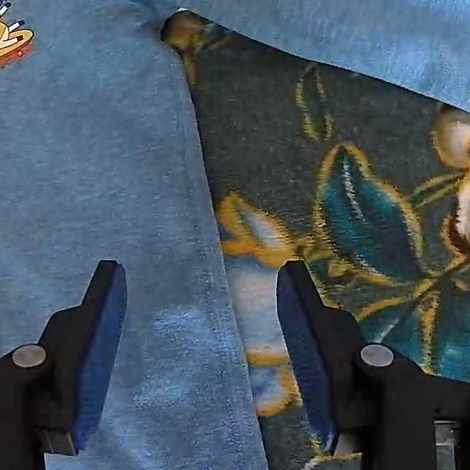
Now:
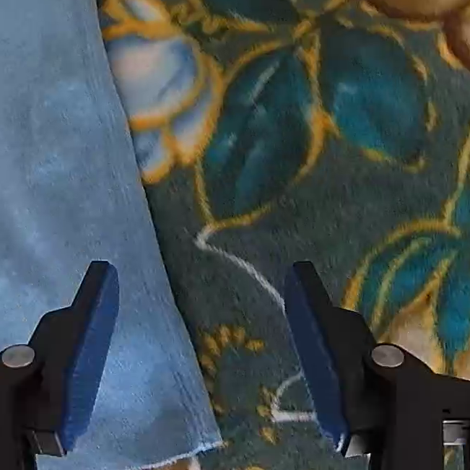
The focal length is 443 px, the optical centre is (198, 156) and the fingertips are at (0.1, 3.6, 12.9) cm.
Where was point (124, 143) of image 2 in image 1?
[242, 378]
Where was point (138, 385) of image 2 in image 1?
out of view
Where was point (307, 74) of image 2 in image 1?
[421, 333]
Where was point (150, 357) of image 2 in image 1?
out of view
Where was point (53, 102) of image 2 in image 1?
[165, 325]
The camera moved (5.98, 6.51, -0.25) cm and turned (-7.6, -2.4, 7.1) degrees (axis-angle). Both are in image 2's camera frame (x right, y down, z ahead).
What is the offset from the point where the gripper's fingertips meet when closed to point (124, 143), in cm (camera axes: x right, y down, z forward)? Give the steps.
In image 1: (242, 378)
Lens distortion: too large to triangulate
Estimated depth ≈ 16.4 cm
Right of the camera = (x - centre x) * depth / focal length = (124 - 198) * 16.4 / 443 = -2.7 cm
Down from the camera = (y - centre y) * depth / focal length = (143 - 156) * 16.4 / 443 = -0.5 cm
Offset = (right, down, depth) - fingertips = (-2.7, -0.5, 16.4) - (0.1, 3.6, 12.9) = (-2.8, -4.1, 3.5) cm
Would closing now pinch that exact spot? no
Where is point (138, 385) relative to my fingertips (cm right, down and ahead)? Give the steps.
In image 1: out of view, so can't triangulate
Estimated depth ≈ 13.9 cm
Right of the camera ≈ -2.1 cm
Down from the camera ≈ 8.0 cm
Offset = (right, down, depth) - fingertips = (-2.1, 8.0, 13.9) - (0.1, 3.6, 12.9) = (-2.2, 4.4, 1.0) cm
Would closing now pinch that exact spot? no
